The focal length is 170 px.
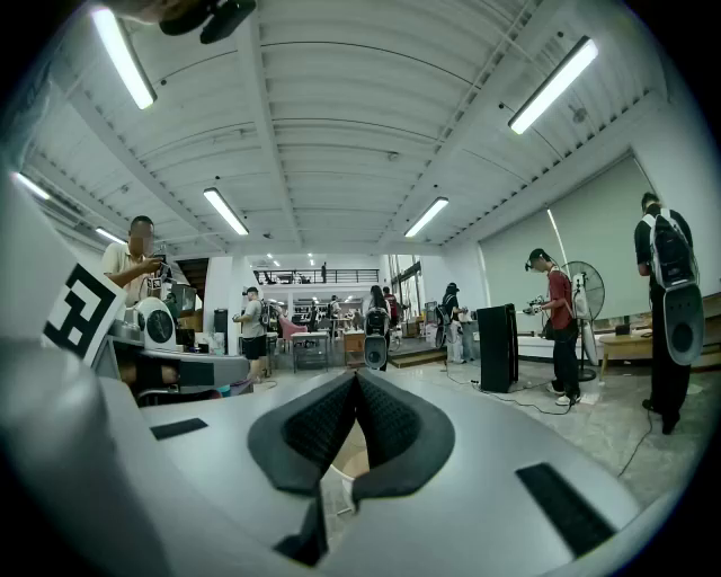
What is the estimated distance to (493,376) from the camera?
153.3 cm

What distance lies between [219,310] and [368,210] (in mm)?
3955

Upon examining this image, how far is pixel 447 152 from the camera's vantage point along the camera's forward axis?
1.53 m

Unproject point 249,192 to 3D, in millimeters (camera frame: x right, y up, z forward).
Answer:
(-1556, 1340, 2025)

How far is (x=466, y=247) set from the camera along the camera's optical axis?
11.877 feet

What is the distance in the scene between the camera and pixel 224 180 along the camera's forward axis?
1.70 m

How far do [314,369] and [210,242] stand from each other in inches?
138.49

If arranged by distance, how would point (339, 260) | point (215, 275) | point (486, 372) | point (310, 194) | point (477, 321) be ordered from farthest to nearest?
point (339, 260), point (215, 275), point (477, 321), point (310, 194), point (486, 372)

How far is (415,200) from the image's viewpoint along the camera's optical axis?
2.50 meters

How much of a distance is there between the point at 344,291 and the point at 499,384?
5.07 m

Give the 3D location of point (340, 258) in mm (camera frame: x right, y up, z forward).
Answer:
(-617, 962, 6041)

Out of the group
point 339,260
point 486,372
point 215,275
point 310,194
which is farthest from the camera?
point 339,260

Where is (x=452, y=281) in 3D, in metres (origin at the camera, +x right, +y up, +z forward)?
(2.484, 0.111, 4.148)

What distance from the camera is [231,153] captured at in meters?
1.34

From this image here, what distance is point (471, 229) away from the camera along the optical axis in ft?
10.98

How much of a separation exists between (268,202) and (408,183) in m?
2.12

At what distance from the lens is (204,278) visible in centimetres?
391.4

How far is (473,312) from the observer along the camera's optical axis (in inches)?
130.46

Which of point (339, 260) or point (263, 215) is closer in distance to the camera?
point (263, 215)

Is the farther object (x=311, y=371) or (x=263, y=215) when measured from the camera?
(x=311, y=371)

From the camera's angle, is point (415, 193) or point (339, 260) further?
point (339, 260)

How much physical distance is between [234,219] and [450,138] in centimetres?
298.9

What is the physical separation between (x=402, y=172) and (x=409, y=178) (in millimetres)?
150
